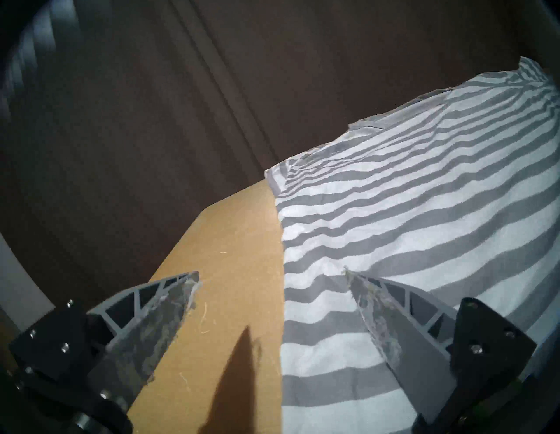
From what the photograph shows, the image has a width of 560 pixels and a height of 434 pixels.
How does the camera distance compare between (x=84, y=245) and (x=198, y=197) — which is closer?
(x=198, y=197)

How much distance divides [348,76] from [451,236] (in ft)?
3.183

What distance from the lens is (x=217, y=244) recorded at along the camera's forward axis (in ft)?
0.951

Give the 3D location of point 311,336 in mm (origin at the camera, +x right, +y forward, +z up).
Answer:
(19, 112, -67)

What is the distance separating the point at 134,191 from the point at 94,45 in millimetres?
793

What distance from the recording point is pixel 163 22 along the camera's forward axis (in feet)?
2.386

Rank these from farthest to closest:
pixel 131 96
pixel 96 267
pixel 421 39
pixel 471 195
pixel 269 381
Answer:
pixel 96 267
pixel 131 96
pixel 421 39
pixel 471 195
pixel 269 381

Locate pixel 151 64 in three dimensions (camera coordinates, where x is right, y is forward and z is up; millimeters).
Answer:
(-550, 815, 669)

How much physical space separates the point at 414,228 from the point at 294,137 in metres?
0.900

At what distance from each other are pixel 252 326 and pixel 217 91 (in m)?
0.962

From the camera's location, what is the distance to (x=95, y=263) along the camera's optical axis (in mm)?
1359

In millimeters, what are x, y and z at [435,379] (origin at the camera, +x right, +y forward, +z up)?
(45, 47, -47)

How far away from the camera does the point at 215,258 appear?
25.8 cm

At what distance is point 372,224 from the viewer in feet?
0.529

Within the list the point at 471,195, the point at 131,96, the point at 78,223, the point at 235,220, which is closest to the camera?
the point at 471,195

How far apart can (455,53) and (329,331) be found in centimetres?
127.7

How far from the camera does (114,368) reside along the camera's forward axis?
50 millimetres

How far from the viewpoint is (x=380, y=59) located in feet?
2.628

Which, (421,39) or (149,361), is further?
(421,39)

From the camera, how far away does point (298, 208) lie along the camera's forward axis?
0.232 m

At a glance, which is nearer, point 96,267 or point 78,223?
point 78,223

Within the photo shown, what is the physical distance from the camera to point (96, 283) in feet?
4.774

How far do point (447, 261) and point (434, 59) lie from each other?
1158 millimetres
